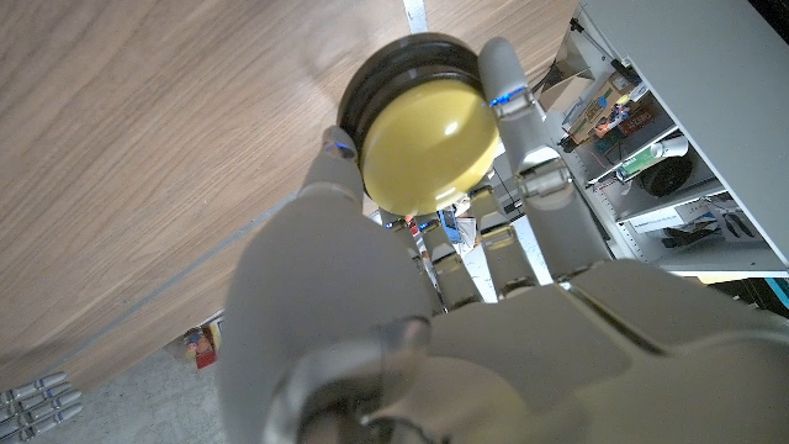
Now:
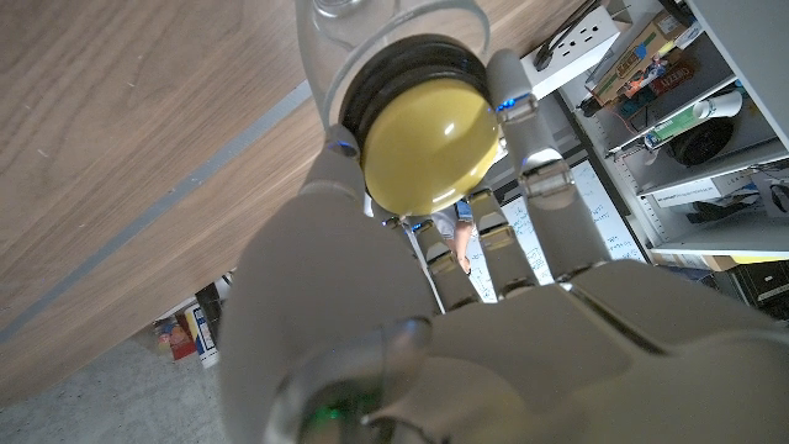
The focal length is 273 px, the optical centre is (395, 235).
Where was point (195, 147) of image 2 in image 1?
[274, 195]
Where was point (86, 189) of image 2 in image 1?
[212, 220]
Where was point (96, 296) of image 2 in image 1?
[176, 296]
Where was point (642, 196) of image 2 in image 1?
[620, 223]
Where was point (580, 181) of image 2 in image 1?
hidden
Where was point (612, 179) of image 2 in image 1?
[592, 207]
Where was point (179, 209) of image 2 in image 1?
[251, 232]
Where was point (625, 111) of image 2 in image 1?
[600, 148]
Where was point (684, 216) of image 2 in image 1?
[660, 241]
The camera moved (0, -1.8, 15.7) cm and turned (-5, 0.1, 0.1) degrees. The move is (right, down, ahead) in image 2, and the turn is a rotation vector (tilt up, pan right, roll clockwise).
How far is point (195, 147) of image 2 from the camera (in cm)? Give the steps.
Same point in image 1: (274, 195)
Lens distortion: small
Without the rotation = (274, 195) rotated by (5, -0.1, -0.1) degrees = (271, 170)
Parallax in x = 271 - 195 = 76 px
Pixels from centre = 271 - 395 = -124 px
Depth = (focal length × move right - pixels from centre × move ahead) / parallax = (273 × 0 - (-124) × 15.7) / 76 = (0 - (-1946.8)) / 76 = 1946.8 / 76 = 25.6 cm
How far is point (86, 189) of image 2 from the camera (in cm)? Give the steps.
Same point in image 1: (212, 220)
Lens distortion: small
Without the rotation = (212, 220) rotated by (5, -0.1, -0.1) degrees = (210, 196)
Parallax in x = 210 - 86 = 124 px
Pixels from centre = 210 - 395 = -185 px
Depth = (focal length × move right - pixels from centre × move ahead) / parallax = (273 × 0 - (-185) × 15.7) / 124 = (0 - (-2904.5)) / 124 = 2904.5 / 124 = 23.4 cm
